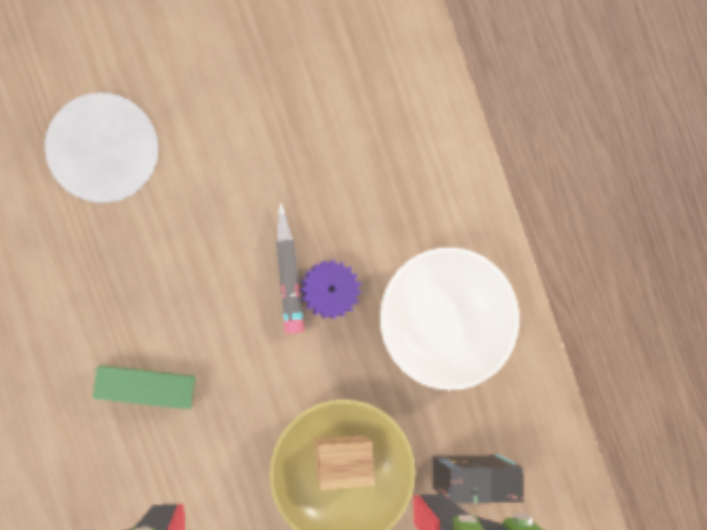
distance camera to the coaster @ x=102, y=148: 43 cm.
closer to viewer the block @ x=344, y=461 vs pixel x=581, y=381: The block @ x=344, y=461.
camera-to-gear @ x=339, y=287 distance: 45 cm.
